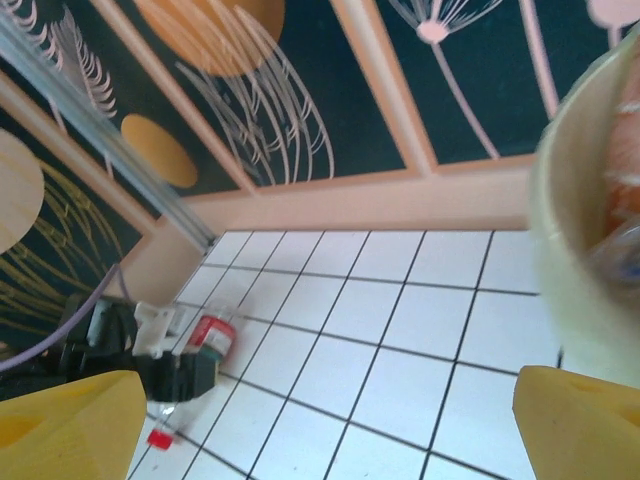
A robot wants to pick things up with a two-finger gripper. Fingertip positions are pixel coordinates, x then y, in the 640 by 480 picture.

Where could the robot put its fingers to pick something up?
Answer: [[156, 457], [173, 428]]

